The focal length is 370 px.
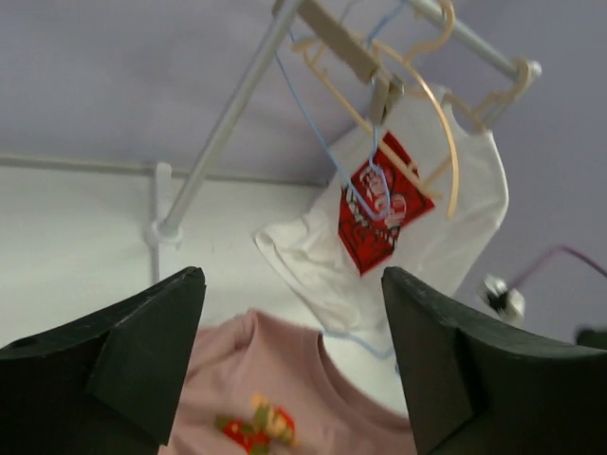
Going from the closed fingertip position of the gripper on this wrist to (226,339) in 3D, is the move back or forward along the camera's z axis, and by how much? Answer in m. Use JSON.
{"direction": "forward", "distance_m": 0.324}

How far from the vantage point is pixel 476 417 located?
70 millimetres

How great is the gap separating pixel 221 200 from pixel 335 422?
496mm

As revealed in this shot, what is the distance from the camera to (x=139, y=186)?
692 millimetres

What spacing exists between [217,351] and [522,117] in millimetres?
749

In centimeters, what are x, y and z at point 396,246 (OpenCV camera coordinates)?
(19.0, 2.9, 77.8)

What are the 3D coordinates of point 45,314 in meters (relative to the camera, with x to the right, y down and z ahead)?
(-0.325, 0.101, 0.456)

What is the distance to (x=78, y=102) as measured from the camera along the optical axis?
1.938ft

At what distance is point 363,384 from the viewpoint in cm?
65.3

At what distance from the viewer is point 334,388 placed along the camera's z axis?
1.601 ft

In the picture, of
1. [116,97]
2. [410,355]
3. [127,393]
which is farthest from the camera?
[116,97]

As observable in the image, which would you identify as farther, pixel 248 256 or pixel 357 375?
pixel 248 256

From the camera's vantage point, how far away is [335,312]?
0.701 meters

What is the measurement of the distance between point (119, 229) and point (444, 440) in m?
0.618

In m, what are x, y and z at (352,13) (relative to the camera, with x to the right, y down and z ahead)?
(0.088, -0.420, 0.705)

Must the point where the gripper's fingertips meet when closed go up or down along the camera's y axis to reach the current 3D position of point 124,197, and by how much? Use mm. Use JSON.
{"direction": "up", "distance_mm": 79}

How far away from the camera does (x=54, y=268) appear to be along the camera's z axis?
50.2 centimetres

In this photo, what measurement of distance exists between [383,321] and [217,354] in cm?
41.2

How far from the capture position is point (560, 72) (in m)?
0.716

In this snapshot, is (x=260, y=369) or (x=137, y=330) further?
(x=260, y=369)

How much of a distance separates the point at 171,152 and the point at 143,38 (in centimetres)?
23.8

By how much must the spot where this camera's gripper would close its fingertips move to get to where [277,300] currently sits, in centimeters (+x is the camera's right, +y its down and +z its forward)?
(-4.7, 10.8, 53.1)

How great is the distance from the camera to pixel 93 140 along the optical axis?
654 mm

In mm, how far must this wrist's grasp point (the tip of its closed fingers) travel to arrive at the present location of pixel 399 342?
49

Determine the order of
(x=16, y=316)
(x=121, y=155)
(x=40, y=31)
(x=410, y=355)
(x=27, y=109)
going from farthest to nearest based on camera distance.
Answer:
(x=121, y=155) → (x=27, y=109) → (x=40, y=31) → (x=16, y=316) → (x=410, y=355)

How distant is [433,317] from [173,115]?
0.712 m

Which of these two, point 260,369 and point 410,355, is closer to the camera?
point 410,355
